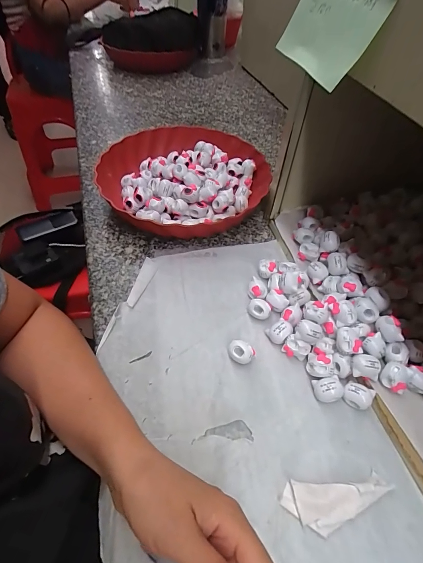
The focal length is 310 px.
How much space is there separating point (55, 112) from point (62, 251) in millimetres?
1023

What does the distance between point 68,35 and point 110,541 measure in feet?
4.604

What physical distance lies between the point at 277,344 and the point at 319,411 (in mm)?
73

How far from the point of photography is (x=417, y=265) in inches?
13.91

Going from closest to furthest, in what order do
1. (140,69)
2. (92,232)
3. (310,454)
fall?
(310,454)
(92,232)
(140,69)

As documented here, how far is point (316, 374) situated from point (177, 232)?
227 mm

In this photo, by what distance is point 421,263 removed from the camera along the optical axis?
35.5 cm

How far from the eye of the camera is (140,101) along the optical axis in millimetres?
724

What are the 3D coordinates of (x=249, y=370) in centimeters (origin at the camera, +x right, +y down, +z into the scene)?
(3.8, 8.8, 31.2)

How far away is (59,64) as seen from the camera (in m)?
1.117

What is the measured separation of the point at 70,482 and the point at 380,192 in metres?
0.461

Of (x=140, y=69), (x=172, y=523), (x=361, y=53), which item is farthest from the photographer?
(x=140, y=69)

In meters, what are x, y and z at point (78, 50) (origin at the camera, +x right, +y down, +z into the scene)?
(-0.387, -0.675, 0.918)

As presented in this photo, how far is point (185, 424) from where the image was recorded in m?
0.277

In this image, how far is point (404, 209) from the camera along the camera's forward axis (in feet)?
1.336

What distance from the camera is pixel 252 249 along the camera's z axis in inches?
16.44

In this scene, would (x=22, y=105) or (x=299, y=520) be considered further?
(x=22, y=105)

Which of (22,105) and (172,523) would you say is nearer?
(172,523)

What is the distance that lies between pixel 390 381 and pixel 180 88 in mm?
794

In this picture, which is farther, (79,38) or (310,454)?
(79,38)

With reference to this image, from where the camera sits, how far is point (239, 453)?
0.264m

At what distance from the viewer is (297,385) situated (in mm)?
304

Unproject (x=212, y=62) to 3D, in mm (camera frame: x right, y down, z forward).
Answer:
(3, -628, 901)
